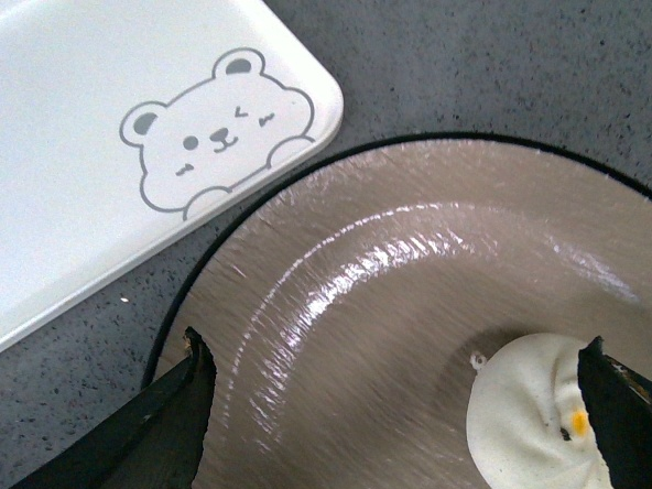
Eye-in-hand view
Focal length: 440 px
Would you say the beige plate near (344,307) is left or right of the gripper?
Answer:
Easy: left.
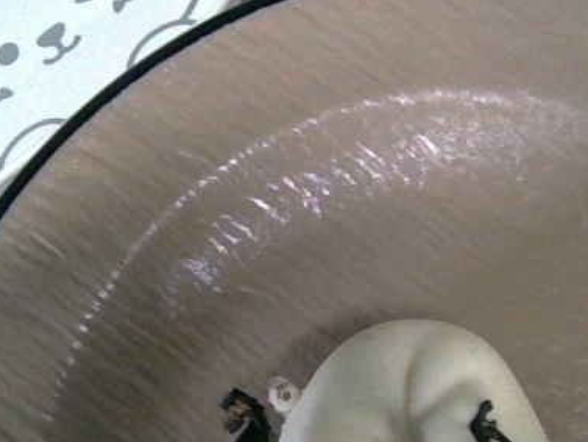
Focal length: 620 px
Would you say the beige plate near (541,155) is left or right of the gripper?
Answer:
Easy: right.
